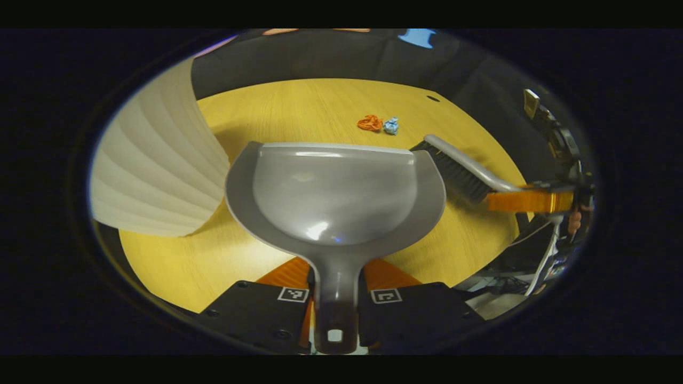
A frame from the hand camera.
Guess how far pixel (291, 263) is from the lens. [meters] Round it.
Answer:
roughly 0.11 m
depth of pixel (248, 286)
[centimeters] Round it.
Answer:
roughly 7 cm
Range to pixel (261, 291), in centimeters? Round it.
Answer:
roughly 7 cm
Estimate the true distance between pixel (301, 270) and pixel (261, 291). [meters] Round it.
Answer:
roughly 0.04 m
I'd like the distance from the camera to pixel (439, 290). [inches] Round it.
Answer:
roughly 3 in
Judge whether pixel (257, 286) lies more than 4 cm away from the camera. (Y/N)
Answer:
Y
